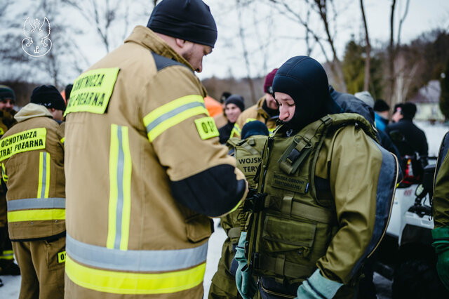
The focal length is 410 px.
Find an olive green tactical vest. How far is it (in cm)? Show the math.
Pixel: (295, 202)
Edges: (275, 278), (321, 118)
Apparent size = sqrt((321 - 275)**2 + (278 - 118)**2) = 166 px
Physical size ~ 55.0 cm
Depth = focal length * physical size / apparent size = 410 * 55.0 / 166 = 135.8 cm
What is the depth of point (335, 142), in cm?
131.0
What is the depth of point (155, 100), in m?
1.071
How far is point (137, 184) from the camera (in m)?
1.088
